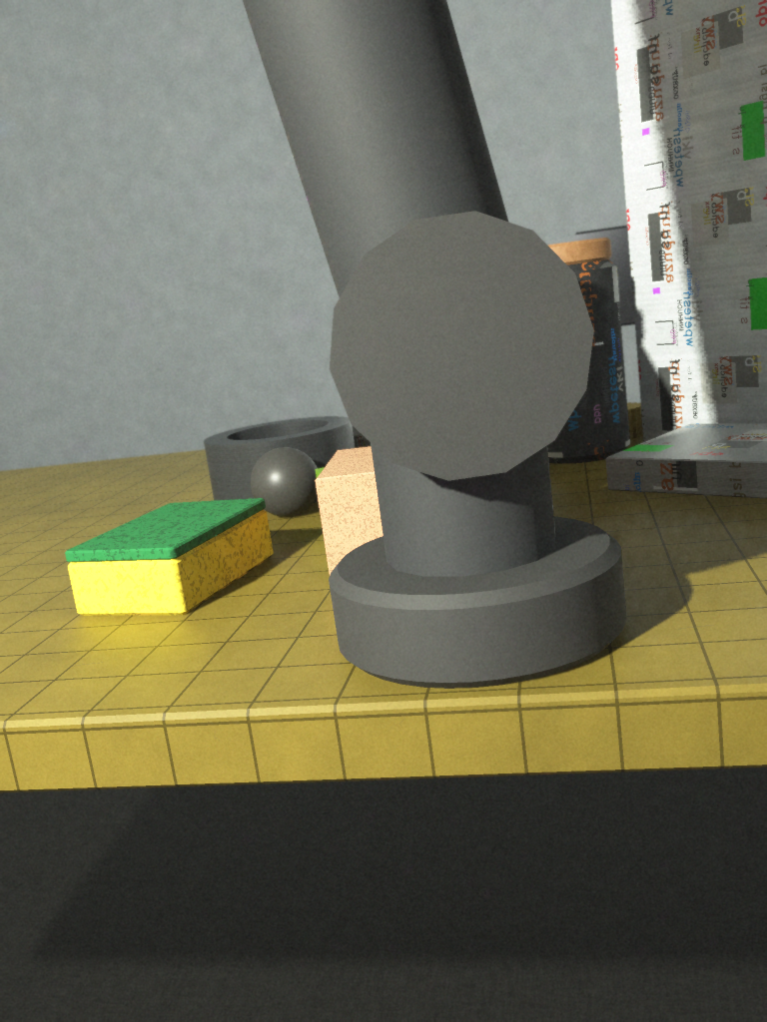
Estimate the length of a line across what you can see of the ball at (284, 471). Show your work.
Actual size ≈ 4.5 cm
Edges: (284, 447), (284, 516)
Size in the image = 516 - 447 = 69 px
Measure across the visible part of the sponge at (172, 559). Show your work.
Actual size ≈ 11.3 cm
Edges: (70, 576), (271, 543)
Size in the image = √((271 - 70)² + (576 - 543)²) = 204 px
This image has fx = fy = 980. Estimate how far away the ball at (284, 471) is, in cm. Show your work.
Depth = focal length · actual size / size in the image = 980 · 4.5 / 69 = 63.9 cm
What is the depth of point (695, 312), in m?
0.678
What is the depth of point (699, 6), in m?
0.623
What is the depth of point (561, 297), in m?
0.320
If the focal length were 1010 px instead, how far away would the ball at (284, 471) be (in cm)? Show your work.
Depth = focal length · actual size / size in the image = 1010 · 4.5 / 69 = 65.9 cm
